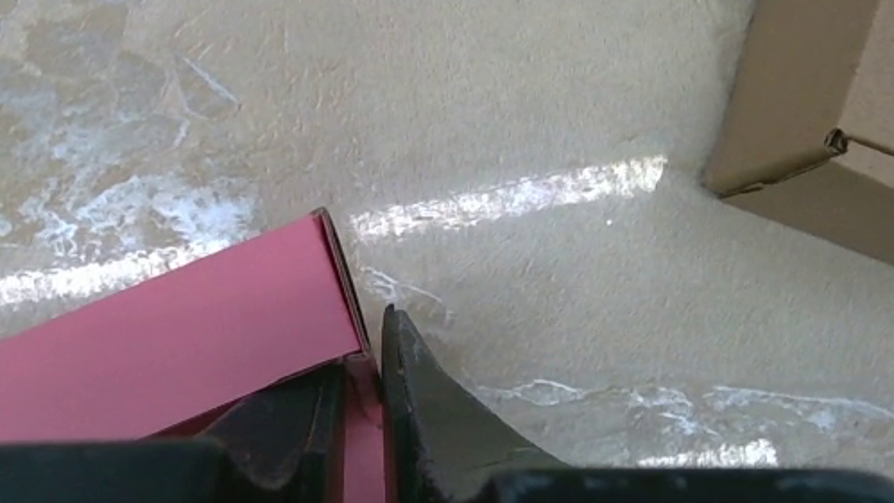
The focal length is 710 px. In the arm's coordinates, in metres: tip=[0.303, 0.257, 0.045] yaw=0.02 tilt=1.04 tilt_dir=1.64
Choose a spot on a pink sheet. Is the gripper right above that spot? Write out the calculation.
Pink sheet: pixel (203, 335)
Spot straight below the gripper: (364, 328)
Offset right in the picture ~ -0.020 m
Offset up in the picture ~ -0.003 m
Picture right, in the arm's axes = (cos(yaw), sin(yaw)) = (cos(0.02), sin(0.02)) = (1.000, 0.020)
Picture up, in the arm's axes = (-sin(yaw), cos(yaw)) = (-0.020, 1.000)
Move = offset right * picture right + offset up * picture up = -0.020 * (1.000, 0.020) + (-0.003) * (-0.020, 1.000) = (-0.020, -0.003) m
New position = tip + move = (0.303, 0.257) + (-0.020, -0.003) = (0.283, 0.254) m
Length of the move = sqrt((-0.020)**2 + (-0.003)**2) = 0.02022 m
Lined up (within 0.02 m)? 0.02022 >= 0.02, so no
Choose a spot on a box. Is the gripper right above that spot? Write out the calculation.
Box: pixel (825, 142)
Spot straight below the gripper: (364, 328)
Offset right in the picture ~ 0.087 m
Offset up in the picture ~ 0.032 m
Picture right, in the arm's axes = (cos(yaw), sin(yaw)) = (cos(0.02), sin(0.02)) = (1.000, 0.020)
Picture up, in the arm's axes = (-sin(yaw), cos(yaw)) = (-0.020, 1.000)
Move = offset right * picture right + offset up * picture up = 0.087 * (1.000, 0.020) + 0.032 * (-0.020, 1.000) = (0.086, 0.034) m
New position = tip + move = (0.303, 0.257) + (0.086, 0.034) = (0.389, 0.291) m
Length of the move = sqrt(0.086**2 + 0.034**2) = 0.092 m
Lined up (within 0.02 m)? 0.092 >= 0.02, so no
